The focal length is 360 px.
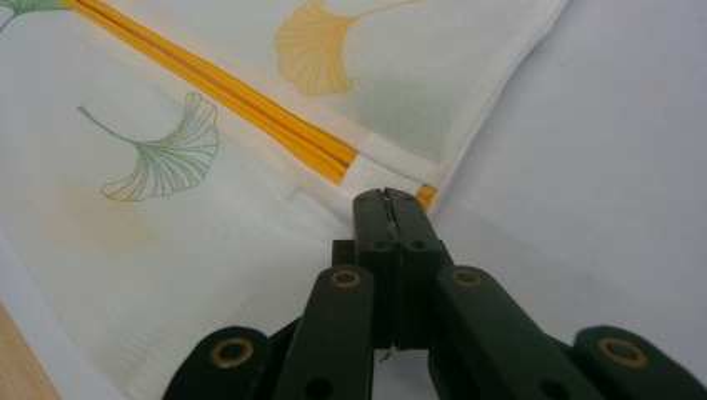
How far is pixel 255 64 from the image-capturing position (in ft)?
0.476

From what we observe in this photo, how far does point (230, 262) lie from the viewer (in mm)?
109

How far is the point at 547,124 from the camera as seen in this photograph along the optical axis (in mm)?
115

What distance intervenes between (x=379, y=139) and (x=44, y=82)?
18.1 cm

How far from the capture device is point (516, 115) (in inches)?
4.67

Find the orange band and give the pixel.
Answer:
[250,107]

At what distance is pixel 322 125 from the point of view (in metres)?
0.121

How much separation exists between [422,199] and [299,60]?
0.248 ft

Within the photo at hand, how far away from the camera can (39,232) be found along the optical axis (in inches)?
5.45

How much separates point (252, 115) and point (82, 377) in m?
0.097

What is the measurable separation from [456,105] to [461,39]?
0.029 meters

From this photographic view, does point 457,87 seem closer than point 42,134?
Yes

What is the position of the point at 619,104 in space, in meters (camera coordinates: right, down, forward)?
(0.084, -0.031, 0.113)

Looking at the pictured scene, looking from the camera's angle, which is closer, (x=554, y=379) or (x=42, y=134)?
(x=554, y=379)

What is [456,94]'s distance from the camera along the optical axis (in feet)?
0.362

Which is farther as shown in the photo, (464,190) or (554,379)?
(464,190)

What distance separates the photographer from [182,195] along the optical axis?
5.05 inches

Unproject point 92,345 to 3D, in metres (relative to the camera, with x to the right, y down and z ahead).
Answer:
(-0.077, 0.043, 0.107)
